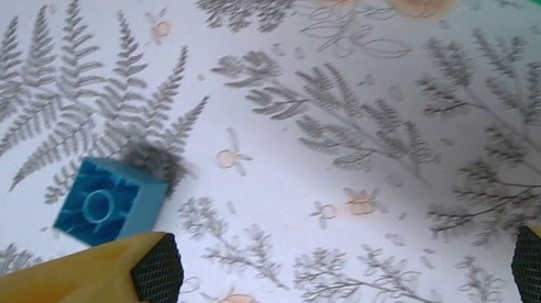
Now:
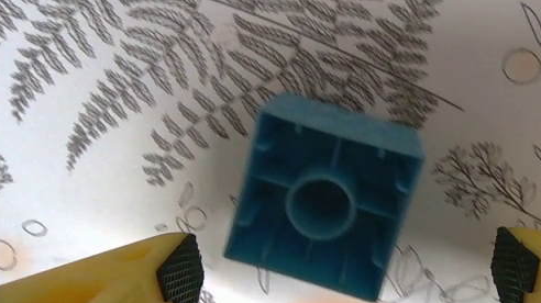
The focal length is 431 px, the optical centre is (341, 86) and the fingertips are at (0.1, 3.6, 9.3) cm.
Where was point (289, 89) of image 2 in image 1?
[121, 159]
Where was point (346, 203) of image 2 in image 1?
[108, 206]
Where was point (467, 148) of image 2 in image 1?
[197, 199]
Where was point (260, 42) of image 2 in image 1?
[113, 135]
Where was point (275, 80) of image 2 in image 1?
[116, 154]
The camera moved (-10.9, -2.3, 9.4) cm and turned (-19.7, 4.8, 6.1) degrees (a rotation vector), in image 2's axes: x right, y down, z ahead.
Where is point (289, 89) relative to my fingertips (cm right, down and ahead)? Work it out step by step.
Same point in image 1: (121, 159)
Lens distortion: small
With the camera's turn undone = (121, 159) rotated by (19.7, -4.8, -6.1) degrees = (77, 36)
Shift in x = 77 - 289 = -212 px
Pixels from centre = 77 - 341 = -264 px
Depth = (focal length * move right - pixels from centre * move ahead) / shift = (431 * (-10.9) - (-264) * 9.4) / (-212) = (-4697.9 - (-2481.6)) / (-212) = -2216.3 / (-212) = 10.5 cm
Right of the camera = (x - centre x) * depth / focal length = (289 - 341) * 10.5 / 431 = -1.3 cm
Down from the camera = (y - centre y) * depth / focal length = (89 - 86) * 10.5 / 431 = 0.1 cm
Offset = (right, down, depth) - fingertips = (-1.3, 0.1, 10.5) - (0.1, 3.6, 9.3) = (-1.4, -3.5, 1.2) cm
Would closing now pinch that exact spot? no
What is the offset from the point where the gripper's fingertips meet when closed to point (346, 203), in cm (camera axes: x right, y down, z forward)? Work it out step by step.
Same point in image 1: (108, 206)
Lens distortion: small
With the camera's turn undone = (108, 206) rotated by (19.7, -4.8, -6.1) degrees = (77, 83)
Shift in x = 77 - 346 = -269 px
Pixels from centre = 77 - 341 = -264 px
Depth = (focal length * move right - pixels from centre * move ahead) / shift = (431 * (-10.9) - (-264) * 9.4) / (-269) = (-4697.9 - (-2481.6)) / (-269) = -2216.3 / (-269) = 8.2 cm
Right of the camera = (x - centre x) * depth / focal length = (346 - 341) * 8.2 / 431 = 0.1 cm
Down from the camera = (y - centre y) * depth / focal length = (203 - 86) * 8.2 / 431 = 2.2 cm
Offset = (right, down, depth) - fingertips = (0.1, 2.2, 8.2) - (0.1, 3.6, 9.3) = (0.0, -1.4, -1.1) cm
Would closing now pinch that exact spot? maybe
